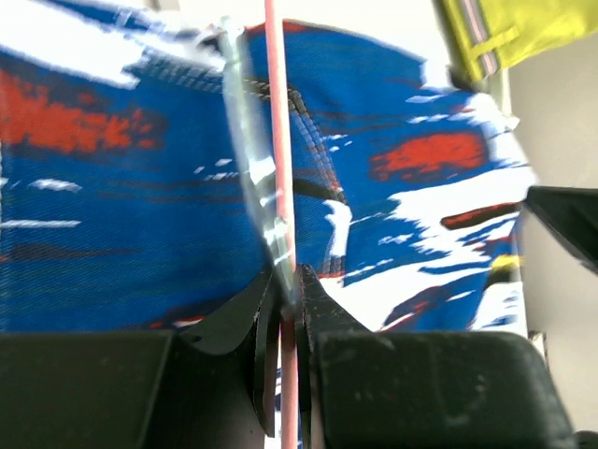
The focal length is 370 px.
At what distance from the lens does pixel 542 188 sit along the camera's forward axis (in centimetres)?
31.7

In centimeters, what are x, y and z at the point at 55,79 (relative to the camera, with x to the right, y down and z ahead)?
(-10.5, -6.4, 15.5)

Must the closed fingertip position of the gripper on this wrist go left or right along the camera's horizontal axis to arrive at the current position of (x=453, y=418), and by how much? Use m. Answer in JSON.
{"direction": "right", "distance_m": 0.018}

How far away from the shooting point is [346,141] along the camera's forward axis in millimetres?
224

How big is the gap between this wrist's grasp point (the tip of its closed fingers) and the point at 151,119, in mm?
101

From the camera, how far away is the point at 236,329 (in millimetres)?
80

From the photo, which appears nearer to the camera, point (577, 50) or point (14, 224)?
point (14, 224)

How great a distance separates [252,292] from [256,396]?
4.0cm

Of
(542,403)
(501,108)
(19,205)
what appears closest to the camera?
(542,403)

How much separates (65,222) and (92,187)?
0.061ft

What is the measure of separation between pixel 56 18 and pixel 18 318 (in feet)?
0.421

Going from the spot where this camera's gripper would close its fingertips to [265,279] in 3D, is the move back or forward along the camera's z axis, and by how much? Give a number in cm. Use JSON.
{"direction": "back", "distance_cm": 3.0}

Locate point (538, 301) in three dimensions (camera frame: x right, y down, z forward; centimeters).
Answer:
(41.4, 12.5, 63.3)

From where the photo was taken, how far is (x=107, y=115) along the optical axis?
0.167m

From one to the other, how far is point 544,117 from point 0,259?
705mm

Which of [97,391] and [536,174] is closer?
[97,391]

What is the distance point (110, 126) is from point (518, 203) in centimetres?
30.4

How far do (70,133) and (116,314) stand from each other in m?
0.086

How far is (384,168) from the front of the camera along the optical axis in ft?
0.784

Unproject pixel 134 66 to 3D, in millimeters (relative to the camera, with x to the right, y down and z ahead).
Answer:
(-80, -78, 173)

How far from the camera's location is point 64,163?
0.156 metres

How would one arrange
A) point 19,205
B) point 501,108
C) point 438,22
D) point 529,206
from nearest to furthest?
point 19,205
point 529,206
point 438,22
point 501,108

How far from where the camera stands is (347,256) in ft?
0.696

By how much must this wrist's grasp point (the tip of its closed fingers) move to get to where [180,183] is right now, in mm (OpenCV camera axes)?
(-55, -39, 34)

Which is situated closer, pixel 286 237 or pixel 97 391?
pixel 97 391

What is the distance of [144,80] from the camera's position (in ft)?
0.573

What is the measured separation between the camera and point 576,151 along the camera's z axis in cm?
56.4
